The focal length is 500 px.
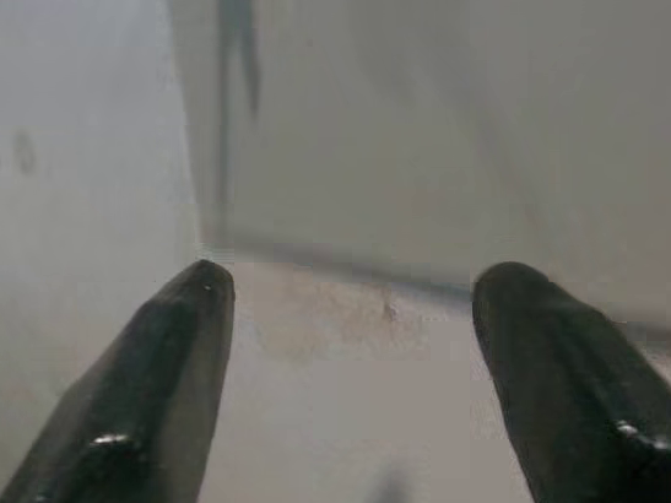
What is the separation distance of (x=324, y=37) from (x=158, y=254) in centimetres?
14.5

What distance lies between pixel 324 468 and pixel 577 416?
191 millimetres

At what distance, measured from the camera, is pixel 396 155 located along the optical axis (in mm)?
155

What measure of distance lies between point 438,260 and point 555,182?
1.69 inches

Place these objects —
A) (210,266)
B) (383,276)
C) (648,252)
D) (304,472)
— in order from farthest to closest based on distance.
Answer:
(304,472) > (383,276) > (648,252) > (210,266)

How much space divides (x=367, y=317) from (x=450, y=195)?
0.197 ft

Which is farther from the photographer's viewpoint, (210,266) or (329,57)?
(329,57)

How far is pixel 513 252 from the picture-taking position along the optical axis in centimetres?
14.5

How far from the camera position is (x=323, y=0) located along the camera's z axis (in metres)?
0.151

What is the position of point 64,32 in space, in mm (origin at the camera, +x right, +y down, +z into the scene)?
(-129, -104, 231)

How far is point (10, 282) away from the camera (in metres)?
0.385

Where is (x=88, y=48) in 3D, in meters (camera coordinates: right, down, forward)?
(-0.114, -0.093, 0.224)

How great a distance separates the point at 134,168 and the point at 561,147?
189 mm

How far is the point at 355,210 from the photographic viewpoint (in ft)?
0.565

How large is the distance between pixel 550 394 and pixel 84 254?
11.54 inches

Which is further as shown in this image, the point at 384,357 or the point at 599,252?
the point at 384,357

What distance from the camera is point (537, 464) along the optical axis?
75 mm

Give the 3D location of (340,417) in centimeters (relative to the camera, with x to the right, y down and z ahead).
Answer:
(0.2, 7.2, 21.6)

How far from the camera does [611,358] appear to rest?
0.067 metres

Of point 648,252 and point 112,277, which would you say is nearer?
point 648,252

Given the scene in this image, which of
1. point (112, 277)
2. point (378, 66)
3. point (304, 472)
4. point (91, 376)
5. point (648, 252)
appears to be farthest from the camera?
point (112, 277)

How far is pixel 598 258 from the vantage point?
0.133 meters

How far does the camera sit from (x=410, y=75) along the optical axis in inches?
5.67
